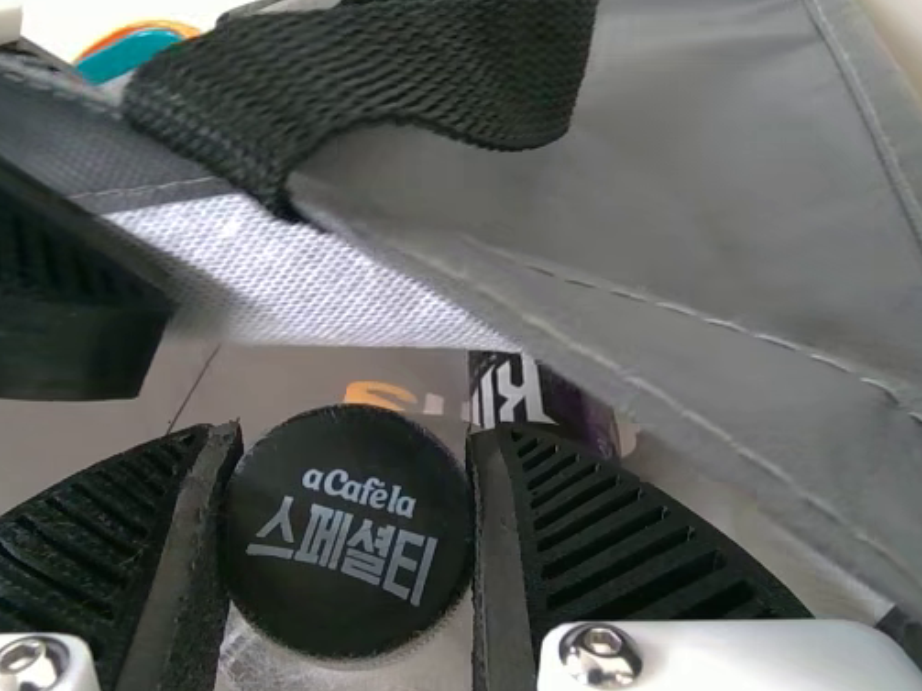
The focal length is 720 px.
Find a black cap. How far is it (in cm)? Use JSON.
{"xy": [345, 539], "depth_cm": 10.0}
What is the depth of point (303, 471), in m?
0.102
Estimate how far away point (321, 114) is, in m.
0.080
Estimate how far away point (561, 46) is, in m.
0.129
